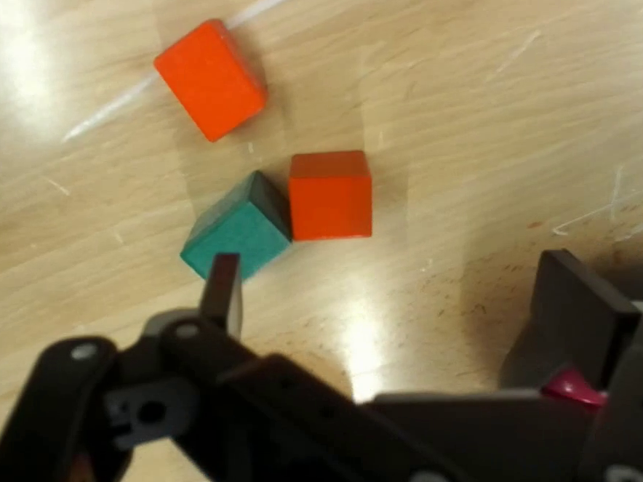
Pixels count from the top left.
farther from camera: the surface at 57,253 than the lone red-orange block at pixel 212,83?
yep
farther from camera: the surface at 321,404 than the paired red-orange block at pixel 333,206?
nope
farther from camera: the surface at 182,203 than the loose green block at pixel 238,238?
yep
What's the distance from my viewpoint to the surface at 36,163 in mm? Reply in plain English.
The camera is 247 mm from the surface at 36,163.
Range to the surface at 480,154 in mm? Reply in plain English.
It's roughly 240 mm from the lens.
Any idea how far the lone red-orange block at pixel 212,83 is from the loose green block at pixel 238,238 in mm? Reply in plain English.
Approximately 59 mm.
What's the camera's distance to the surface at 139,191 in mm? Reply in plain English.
It's about 250 mm away.
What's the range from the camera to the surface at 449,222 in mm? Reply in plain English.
253 mm or so.
